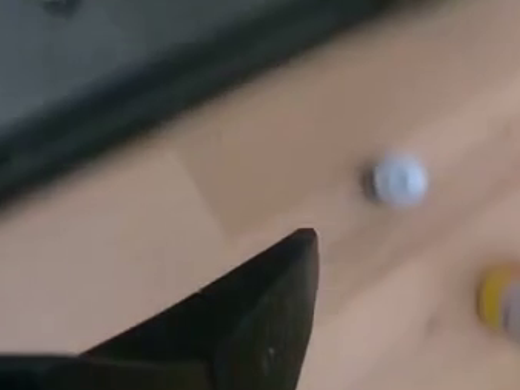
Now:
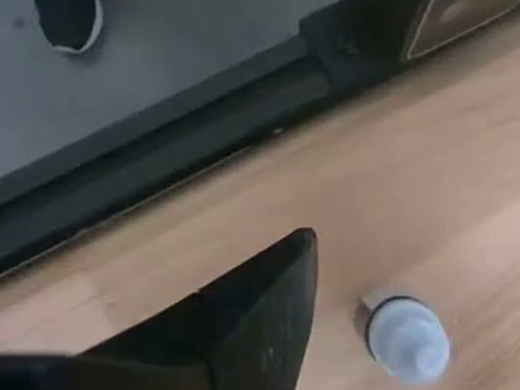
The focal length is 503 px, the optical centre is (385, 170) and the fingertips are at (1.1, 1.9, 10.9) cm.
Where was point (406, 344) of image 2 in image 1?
[402, 173]
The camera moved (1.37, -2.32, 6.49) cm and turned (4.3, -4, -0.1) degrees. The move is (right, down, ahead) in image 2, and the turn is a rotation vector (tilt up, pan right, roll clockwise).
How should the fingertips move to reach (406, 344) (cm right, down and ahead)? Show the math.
Match in image 1: (402, 173)
Lens distortion: small
Corrected for the turn = (402, 173) rotated by (-4.3, 4, 0.1) degrees = (437, 211)
Shift in y = 211 - 344 = -133 px
Pixels from centre = 211 - 170 = 41 px
Depth = (focal length * move down - pixels from centre * move ahead) / shift = (503 * (-2.32) - 41 * 6.49) / (-133) = (-1166.96 - 266.09) / (-133) = -1433.05 / (-133) = 10.8 cm
Right of the camera = (x - centre x) * depth / focal length = (406 - 385) * 10.8 / 503 = 0.5 cm
Down from the camera = (y - centre y) * depth / focal length = (344 - 170) * 10.8 / 503 = 3.7 cm
Offset = (right, down, depth) - fingertips = (0.5, 3.7, 10.8) - (1.1, 1.9, 10.9) = (-0.6, 1.8, -0.1) cm
Is that point where the fingertips would close? maybe
